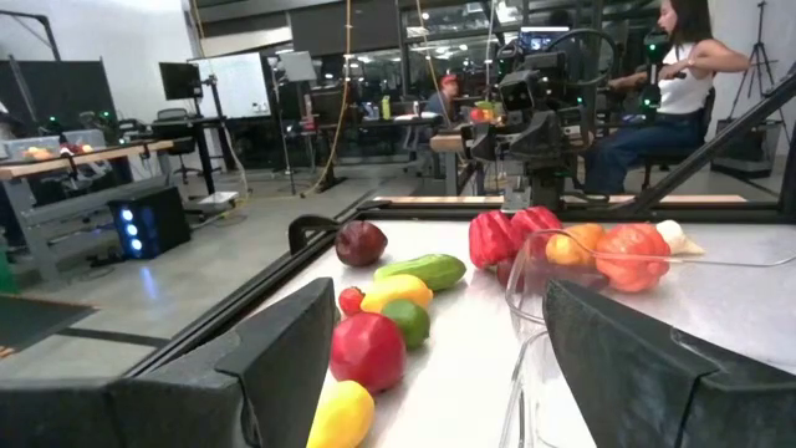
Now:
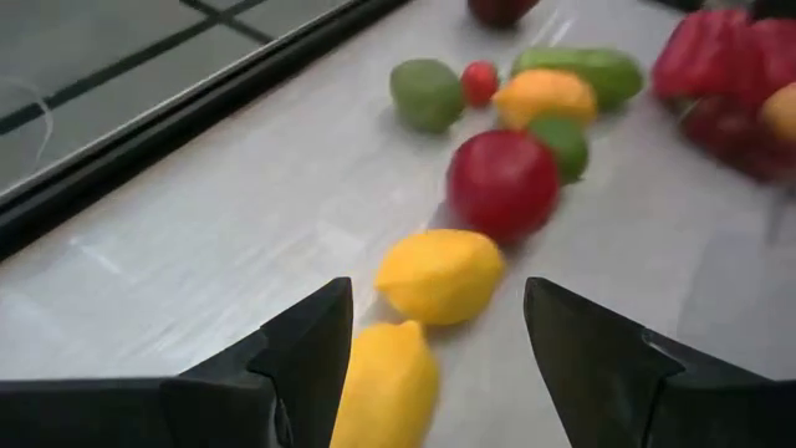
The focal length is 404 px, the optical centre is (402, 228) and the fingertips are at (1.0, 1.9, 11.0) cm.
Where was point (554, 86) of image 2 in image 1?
[393, 284]
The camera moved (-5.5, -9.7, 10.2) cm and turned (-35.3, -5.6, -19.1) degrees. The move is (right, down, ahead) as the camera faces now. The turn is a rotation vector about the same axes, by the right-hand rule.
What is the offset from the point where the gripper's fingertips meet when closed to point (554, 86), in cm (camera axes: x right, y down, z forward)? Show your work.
Match in image 1: (393, 284)
Lens distortion: small
Without the rotation = (393, 284) rotated by (35.3, 5.6, 19.1) degrees = (460, 24)
Disparity in x = 460 - 554 = -94 px
Pixels from centre = 460 - 402 = 58 px
Depth = (focal length · move right - pixels from centre · move ahead) / disparity = (404 · (-5.5) - 58 · 10.2) / (-94) = (-2222 - 591.6) / (-94) = -2813.6 / (-94) = 29.9 cm
Right of the camera = (x - centre x) · depth / focal length = (554 - 402) · 29.9 / 404 = 11.2 cm
Down from the camera = (y - centre y) · depth / focal length = (86 - 228) · 29.9 / 404 = -10.5 cm
Offset = (right, down, depth) - fingertips = (11.2, -10.5, 29.9) - (1.0, 1.9, 11.0) = (10.2, -12.4, 18.9) cm
Would closing now pinch that exact spot? no
